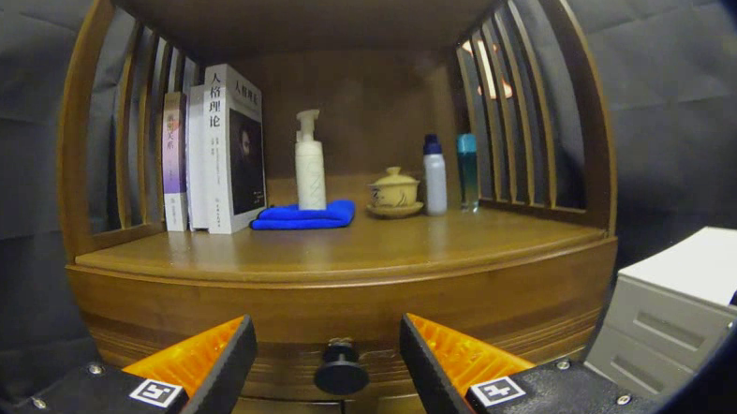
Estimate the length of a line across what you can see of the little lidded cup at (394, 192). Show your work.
Actual size ≈ 7.0 cm
Edge pixels: (371, 192), (418, 192)
Apparent size = 418 - 371 = 47 px
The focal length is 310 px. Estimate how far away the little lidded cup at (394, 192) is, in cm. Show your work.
Depth = focal length · actual size / apparent size = 310 · 7.0 / 47 = 46.2 cm
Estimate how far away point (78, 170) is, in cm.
23.0
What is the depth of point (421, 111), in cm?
54.9
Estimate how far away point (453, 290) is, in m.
0.193
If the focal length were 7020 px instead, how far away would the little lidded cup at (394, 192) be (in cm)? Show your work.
Depth = focal length · actual size / apparent size = 7020 · 7.0 / 47 = 1045.5 cm
